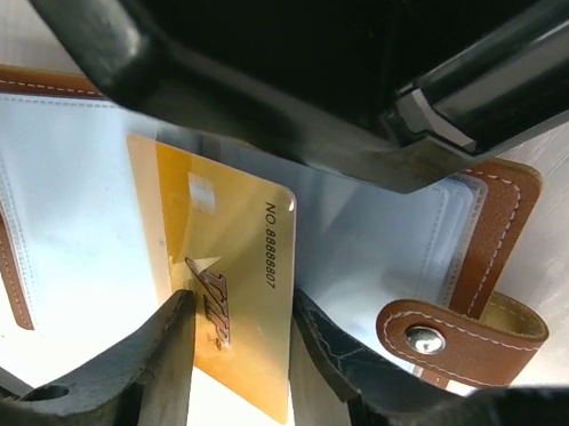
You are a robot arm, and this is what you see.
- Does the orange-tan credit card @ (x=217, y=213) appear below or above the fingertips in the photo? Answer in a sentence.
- The orange-tan credit card @ (x=217, y=213) appears above the fingertips in the photo.
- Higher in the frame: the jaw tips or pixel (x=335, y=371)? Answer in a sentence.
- In the frame, the jaw tips appear higher than pixel (x=335, y=371).
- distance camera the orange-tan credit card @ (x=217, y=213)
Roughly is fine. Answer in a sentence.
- Looking through the camera, the orange-tan credit card is about 13 cm away.
